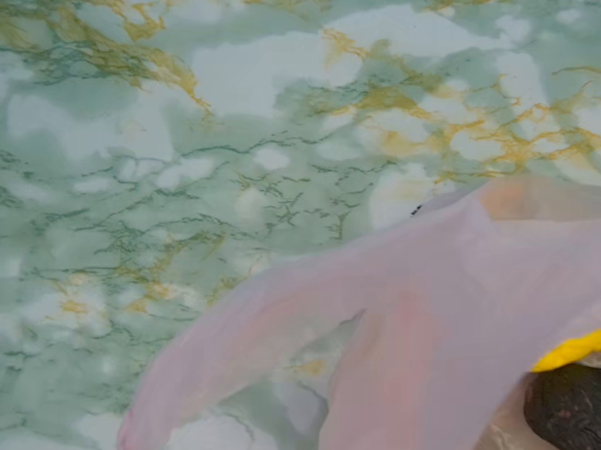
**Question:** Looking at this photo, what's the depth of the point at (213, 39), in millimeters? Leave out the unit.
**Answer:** 303

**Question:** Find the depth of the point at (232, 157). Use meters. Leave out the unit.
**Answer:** 0.286

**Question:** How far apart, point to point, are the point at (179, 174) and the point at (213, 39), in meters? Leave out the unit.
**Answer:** 0.076

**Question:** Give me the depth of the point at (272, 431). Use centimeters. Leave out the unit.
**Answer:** 25.2

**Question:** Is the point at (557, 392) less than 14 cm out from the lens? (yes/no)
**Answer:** No

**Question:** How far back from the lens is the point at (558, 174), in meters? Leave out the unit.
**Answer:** 0.257

